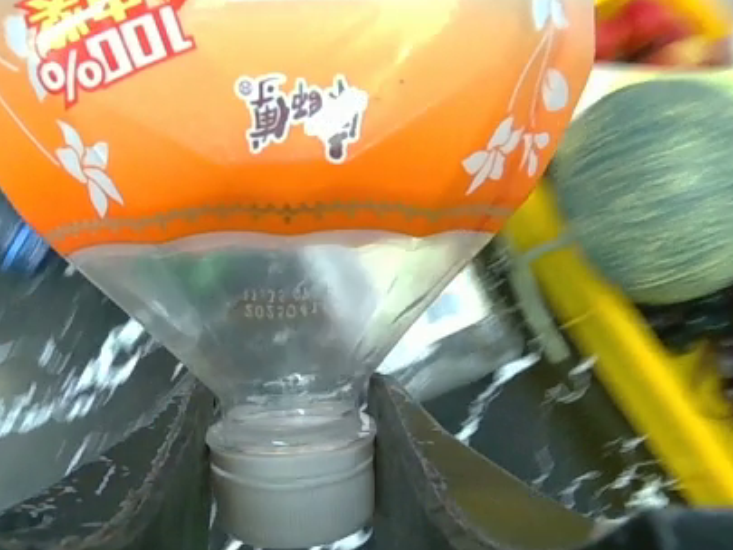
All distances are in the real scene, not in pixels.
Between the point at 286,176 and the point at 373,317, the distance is 3.0 cm.
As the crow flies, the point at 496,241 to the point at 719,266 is 16.5 cm.
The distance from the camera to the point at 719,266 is 36.6 cm.
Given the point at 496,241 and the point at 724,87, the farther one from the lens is the point at 496,241.
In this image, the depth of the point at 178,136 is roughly 9.0 cm.
